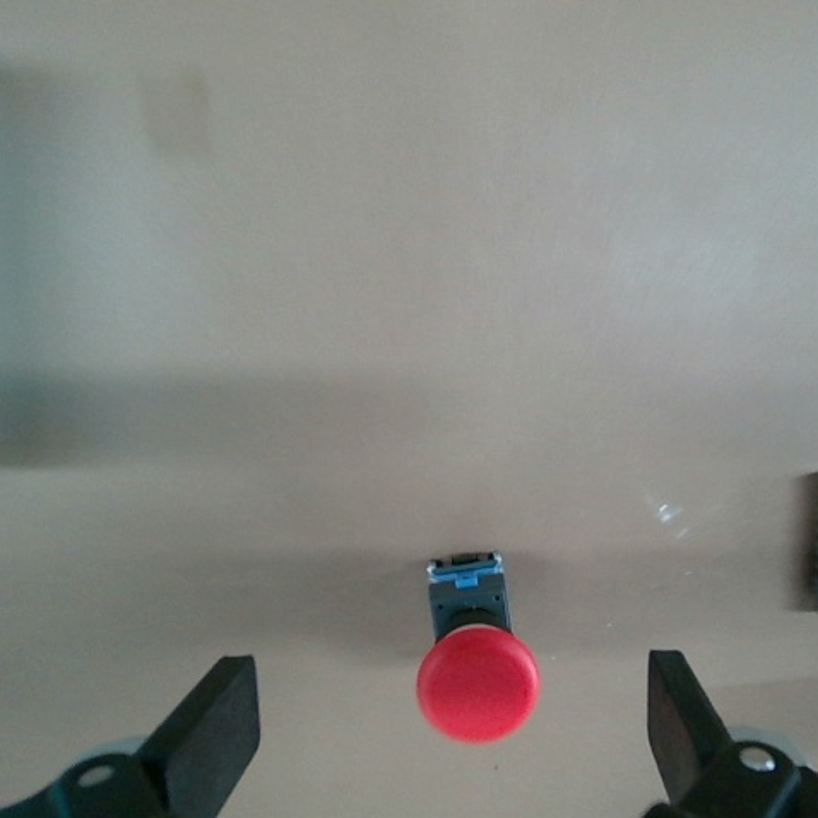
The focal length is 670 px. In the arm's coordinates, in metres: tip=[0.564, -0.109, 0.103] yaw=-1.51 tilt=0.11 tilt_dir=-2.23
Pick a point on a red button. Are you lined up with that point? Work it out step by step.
Red button: at (480, 675)
Where the gripper would land: (451, 528)
Gap right in the picture ~ 0.008 m
Gap up in the picture ~ -0.023 m
Picture right, in the arm's axes = (cos(yaw), sin(yaw)) = (cos(-1.51), sin(-1.51)) = (0.061, -0.998)
Picture up, in the arm's axes = (-sin(yaw), cos(yaw)) = (0.998, 0.061)
Move = gap right * picture right + gap up * picture up = 0.008 * (0.061, -0.998) + (-0.023) * (0.998, 0.061) = (-0.022, -0.009) m
Goal = tip + move = (0.564, -0.109) + (-0.022, -0.009) = (0.542, -0.118) m
Length of the move = sqrt((-0.022)**2 + (-0.009)**2) = 0.024 m
Lined up (within 0.02 m)? 0.024 >= 0.02, so no
